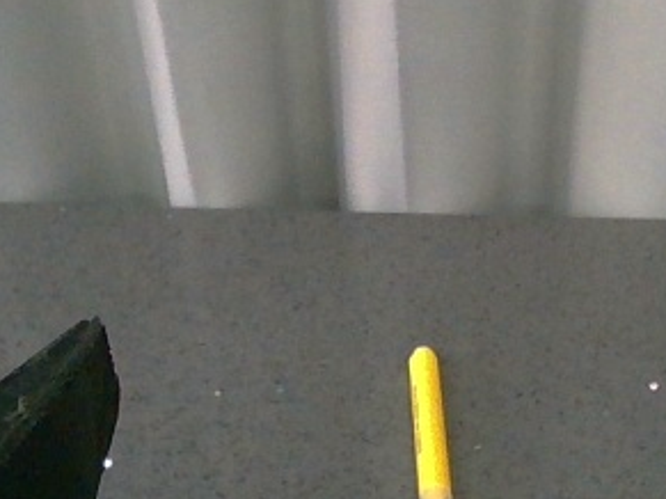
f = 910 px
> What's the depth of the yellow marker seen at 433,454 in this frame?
~457 millimeters
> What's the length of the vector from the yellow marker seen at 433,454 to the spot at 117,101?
~386 millimeters
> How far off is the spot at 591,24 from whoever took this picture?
~572 millimeters
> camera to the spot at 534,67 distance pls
~627 millimeters
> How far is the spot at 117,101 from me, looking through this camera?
~698 millimeters
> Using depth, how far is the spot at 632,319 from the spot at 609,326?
~16 millimeters
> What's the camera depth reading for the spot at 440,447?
~460 millimeters
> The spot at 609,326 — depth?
~536 millimeters
